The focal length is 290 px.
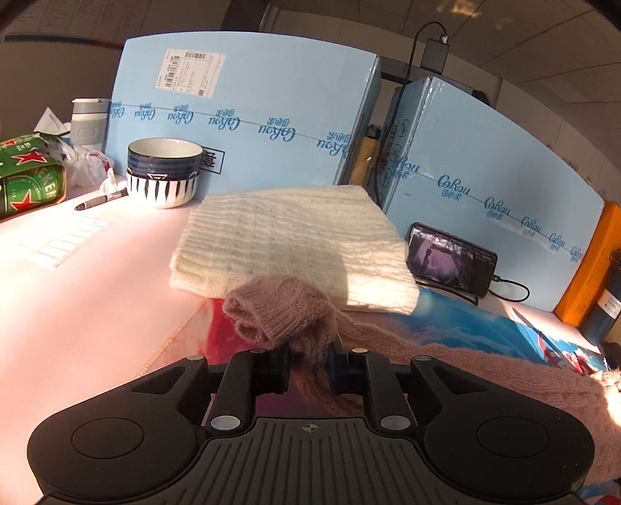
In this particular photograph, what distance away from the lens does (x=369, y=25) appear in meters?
2.889

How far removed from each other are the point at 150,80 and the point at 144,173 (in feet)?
0.697

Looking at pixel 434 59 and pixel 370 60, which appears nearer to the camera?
pixel 370 60

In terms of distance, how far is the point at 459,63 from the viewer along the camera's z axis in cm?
286.1

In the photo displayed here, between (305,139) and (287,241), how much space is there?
6.23 inches

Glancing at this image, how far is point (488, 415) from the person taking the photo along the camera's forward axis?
0.184ft

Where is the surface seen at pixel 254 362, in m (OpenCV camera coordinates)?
(-0.020, 0.033, 0.096)

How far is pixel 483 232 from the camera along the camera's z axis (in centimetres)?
38.1

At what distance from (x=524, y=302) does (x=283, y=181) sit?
1.582ft

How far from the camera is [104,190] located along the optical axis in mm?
342

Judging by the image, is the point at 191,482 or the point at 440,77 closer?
the point at 191,482

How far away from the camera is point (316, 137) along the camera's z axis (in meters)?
0.347

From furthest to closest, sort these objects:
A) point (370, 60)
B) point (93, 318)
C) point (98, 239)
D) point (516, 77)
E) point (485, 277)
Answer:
point (516, 77), point (485, 277), point (370, 60), point (98, 239), point (93, 318)

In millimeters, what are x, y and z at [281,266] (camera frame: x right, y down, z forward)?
(-26, -1, 245)

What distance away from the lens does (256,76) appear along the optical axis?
1.079ft

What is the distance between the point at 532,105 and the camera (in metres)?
2.725

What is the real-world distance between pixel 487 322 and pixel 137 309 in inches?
15.51

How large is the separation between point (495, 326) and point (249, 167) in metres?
0.405

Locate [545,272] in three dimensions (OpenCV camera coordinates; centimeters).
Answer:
(43.6, 0.9, 41.2)

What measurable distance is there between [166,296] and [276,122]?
26.7cm

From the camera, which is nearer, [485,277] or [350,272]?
[350,272]

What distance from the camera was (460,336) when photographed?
0.282 meters

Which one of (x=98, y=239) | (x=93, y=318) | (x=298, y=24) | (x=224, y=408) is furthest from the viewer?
(x=298, y=24)
